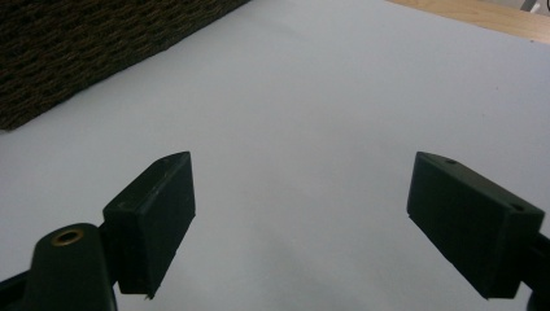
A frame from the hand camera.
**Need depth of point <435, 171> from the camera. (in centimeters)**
8.8 cm

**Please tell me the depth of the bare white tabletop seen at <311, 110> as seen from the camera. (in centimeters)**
25.7 cm

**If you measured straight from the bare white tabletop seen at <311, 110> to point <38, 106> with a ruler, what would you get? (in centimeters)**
27.8 cm

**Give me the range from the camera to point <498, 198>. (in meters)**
0.068 m

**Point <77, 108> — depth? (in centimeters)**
29.5 cm

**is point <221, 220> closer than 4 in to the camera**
no

